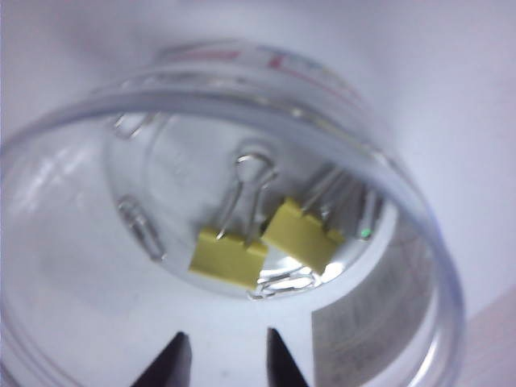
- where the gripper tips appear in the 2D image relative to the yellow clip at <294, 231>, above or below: below
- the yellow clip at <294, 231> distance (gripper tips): 4.1 cm
